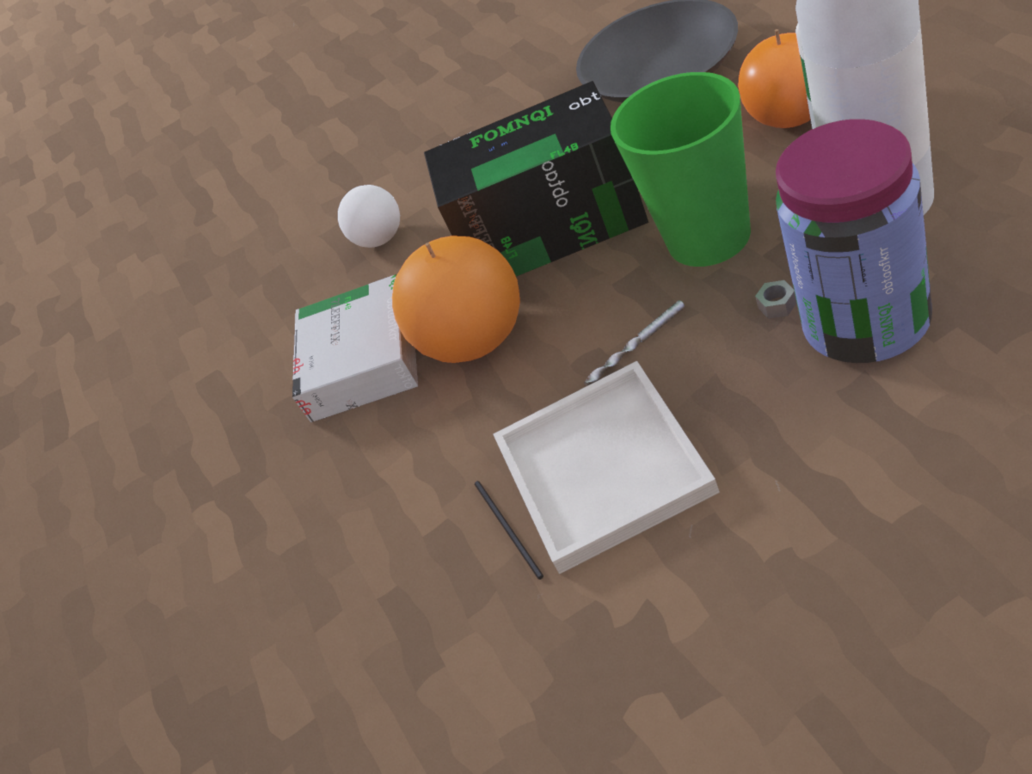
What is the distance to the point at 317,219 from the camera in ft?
2.798

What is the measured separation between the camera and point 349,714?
544 millimetres

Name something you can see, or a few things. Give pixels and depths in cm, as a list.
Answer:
- cup (691,175): 61.1 cm

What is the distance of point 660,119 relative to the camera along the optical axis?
25.97 inches

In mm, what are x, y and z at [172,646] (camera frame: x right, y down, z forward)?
(-193, 145, 613)

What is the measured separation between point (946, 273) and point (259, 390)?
43.7cm

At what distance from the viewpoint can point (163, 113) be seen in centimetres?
107.2

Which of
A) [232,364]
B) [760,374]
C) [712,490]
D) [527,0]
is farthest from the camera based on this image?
[527,0]

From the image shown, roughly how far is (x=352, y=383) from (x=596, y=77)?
322 mm

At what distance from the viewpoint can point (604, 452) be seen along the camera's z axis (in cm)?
59.7

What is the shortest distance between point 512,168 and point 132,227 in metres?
0.424

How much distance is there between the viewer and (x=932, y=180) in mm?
637

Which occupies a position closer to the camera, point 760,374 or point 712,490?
point 712,490

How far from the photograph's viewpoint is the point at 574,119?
0.689 m

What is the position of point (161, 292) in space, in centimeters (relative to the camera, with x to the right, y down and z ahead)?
(-27.9, -7.4, 85.9)

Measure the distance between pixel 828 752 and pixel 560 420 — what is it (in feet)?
0.786

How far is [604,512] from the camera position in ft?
1.870

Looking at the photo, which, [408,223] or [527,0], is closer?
[408,223]
